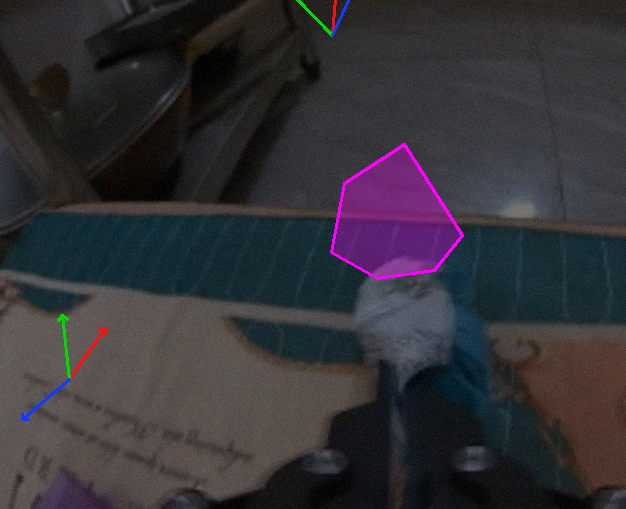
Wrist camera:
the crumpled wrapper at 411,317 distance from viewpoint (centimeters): 13.1
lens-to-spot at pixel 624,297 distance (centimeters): 14.5
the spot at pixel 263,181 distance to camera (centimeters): 65.0
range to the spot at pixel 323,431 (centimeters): 16.0
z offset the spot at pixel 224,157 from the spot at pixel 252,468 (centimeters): 38.8
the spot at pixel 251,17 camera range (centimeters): 57.2
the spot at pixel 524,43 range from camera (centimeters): 71.9
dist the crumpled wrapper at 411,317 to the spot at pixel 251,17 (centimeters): 57.8
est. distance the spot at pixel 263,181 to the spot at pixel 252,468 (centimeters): 52.6
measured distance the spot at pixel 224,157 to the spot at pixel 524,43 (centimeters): 60.0
